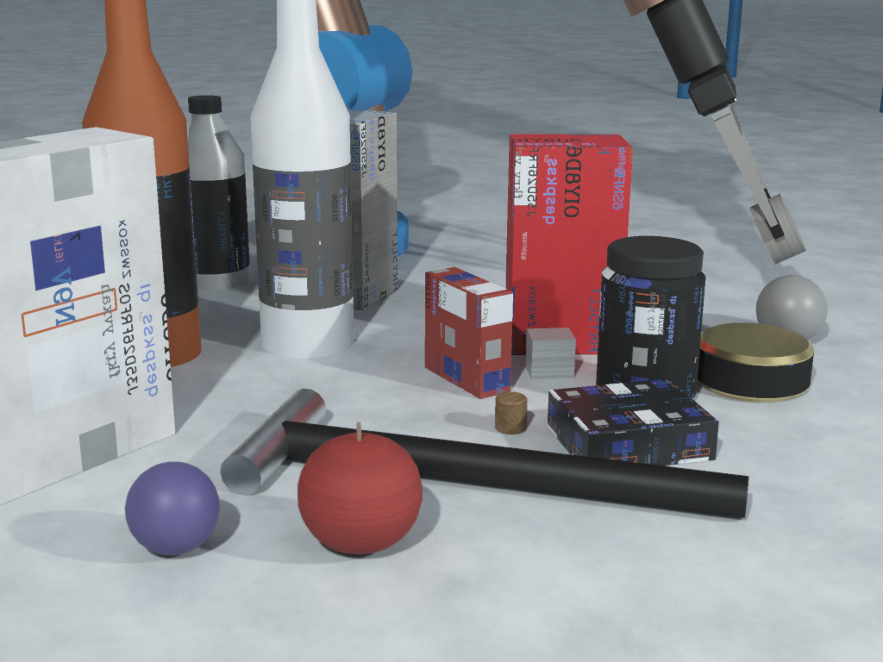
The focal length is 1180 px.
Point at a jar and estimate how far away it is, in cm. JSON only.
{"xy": [651, 312], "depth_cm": 80.8}
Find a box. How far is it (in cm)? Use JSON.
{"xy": [633, 423], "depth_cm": 74.8}
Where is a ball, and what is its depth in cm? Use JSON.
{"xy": [172, 508], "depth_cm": 61.9}
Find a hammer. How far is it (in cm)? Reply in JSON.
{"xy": [487, 465], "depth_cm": 71.2}
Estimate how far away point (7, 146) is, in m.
0.697
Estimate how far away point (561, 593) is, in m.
0.611
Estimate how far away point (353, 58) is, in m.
1.119
